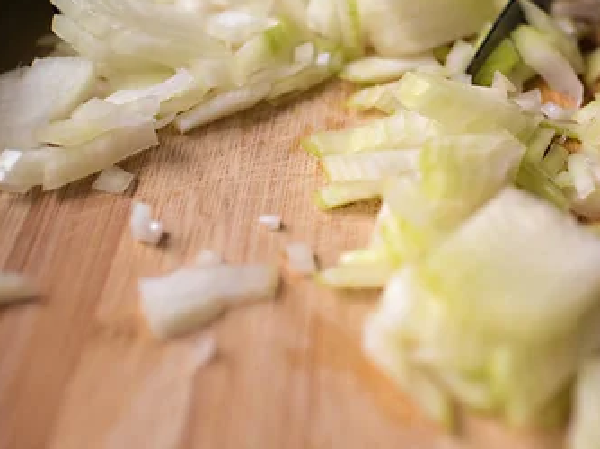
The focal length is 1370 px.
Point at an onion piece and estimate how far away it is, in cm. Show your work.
Position in the image: (202, 295)
Edges: (142, 311), (279, 275)
Span in pixels = √((279 - 142)² + (311 - 275)²) = 142 px
Physical span ≈ 2.9 cm
Distance = focal length × physical span / span in pixels = 1370 × 2.9 / 142 = 28.0 cm
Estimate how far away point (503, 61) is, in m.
0.350
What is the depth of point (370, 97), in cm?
34.4
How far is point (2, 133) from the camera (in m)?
0.318
